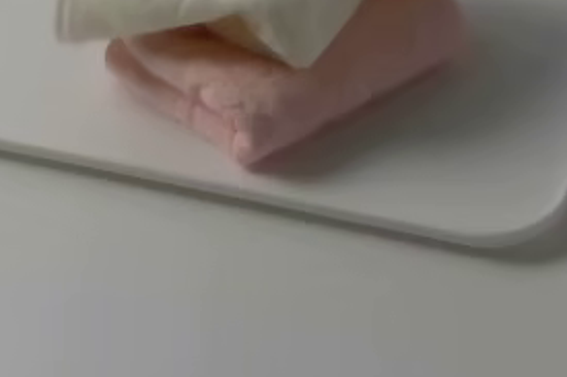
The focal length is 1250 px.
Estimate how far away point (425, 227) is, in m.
0.534
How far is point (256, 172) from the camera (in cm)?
56.8
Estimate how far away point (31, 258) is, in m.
0.534
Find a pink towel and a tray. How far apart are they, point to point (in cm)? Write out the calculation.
Pink towel: at (256, 106), depth ≈ 54.3 cm
Tray: at (471, 159), depth ≈ 56.9 cm
Offset across the image ≈ 9.5 cm
Depth offset = 56.9 - 54.3 = 2.6 cm
Straight-line distance = √(offset across the image² + depth offset²) = √(9.5² + 2.6²) = 9.8 cm
